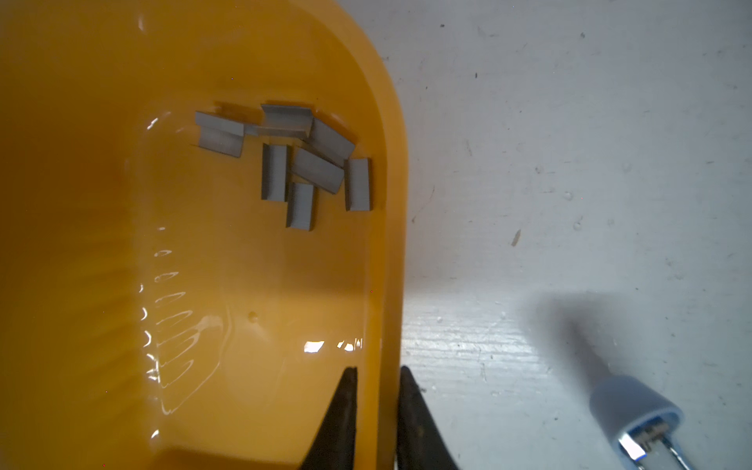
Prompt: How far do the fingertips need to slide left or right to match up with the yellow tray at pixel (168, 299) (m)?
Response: Left 0.116 meters.

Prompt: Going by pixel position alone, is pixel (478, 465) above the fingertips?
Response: No.

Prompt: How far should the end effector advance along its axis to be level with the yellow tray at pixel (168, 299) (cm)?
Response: 5.8 centimeters.

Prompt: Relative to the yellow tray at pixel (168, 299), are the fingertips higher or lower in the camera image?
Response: Lower.

